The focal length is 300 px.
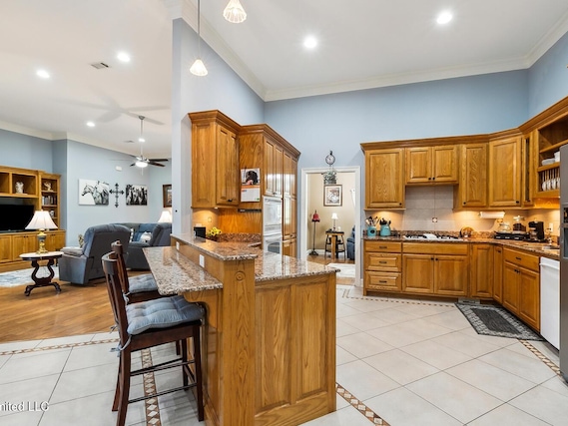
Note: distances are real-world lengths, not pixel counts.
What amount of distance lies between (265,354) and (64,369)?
190 centimetres

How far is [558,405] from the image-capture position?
2.01 metres

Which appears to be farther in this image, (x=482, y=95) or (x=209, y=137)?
(x=482, y=95)

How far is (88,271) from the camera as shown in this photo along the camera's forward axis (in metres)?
5.11

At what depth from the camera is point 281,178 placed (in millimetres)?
4801

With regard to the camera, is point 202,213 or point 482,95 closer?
point 202,213

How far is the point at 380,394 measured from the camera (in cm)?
212

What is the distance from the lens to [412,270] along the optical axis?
4452mm

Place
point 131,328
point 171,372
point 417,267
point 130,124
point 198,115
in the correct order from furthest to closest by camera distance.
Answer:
1. point 130,124
2. point 417,267
3. point 198,115
4. point 171,372
5. point 131,328

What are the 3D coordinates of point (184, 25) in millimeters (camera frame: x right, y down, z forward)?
(-1186, -2226, 3498)

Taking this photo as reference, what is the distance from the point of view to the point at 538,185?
3840 mm

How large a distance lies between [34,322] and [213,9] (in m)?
4.28

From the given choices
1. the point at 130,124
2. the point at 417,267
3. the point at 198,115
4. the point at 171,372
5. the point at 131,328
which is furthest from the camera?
the point at 130,124

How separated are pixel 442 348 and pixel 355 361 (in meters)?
0.93

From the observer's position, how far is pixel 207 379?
1857 mm

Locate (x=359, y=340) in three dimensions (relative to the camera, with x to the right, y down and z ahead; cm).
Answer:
(77, 130, 302)

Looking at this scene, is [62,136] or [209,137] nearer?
[209,137]

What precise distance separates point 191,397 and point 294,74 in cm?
497

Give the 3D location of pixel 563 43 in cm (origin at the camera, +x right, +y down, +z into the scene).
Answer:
(357, -217, 385)

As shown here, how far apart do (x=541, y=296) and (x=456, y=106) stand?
3.30m

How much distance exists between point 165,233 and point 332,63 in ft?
14.9

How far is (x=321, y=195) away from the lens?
9630mm

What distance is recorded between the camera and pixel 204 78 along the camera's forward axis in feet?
12.9
